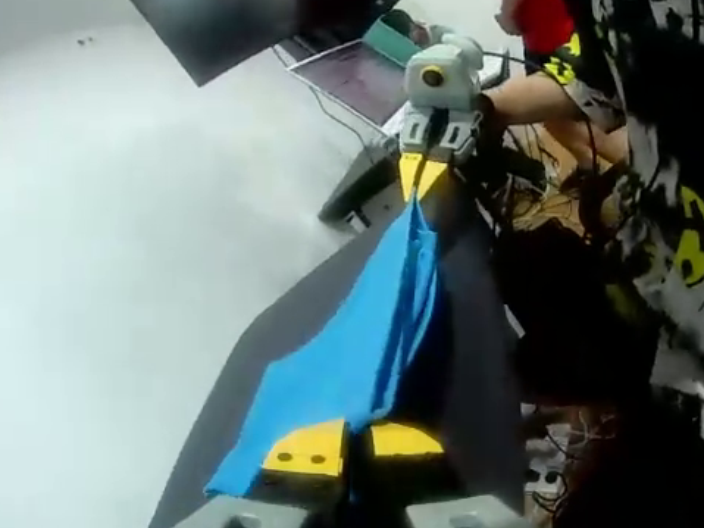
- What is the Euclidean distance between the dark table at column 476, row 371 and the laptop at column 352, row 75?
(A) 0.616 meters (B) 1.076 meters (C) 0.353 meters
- (A) 0.616 meters
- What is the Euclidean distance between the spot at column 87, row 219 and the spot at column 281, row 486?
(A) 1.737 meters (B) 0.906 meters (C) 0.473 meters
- (B) 0.906 meters
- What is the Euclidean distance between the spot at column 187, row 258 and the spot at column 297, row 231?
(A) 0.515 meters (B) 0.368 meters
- (A) 0.515 meters
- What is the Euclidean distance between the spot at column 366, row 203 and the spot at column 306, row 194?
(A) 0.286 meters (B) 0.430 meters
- (A) 0.286 meters
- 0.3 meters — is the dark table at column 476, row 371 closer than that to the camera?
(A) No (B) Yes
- (B) Yes
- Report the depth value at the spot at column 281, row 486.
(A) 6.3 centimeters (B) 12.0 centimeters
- (A) 6.3 centimeters
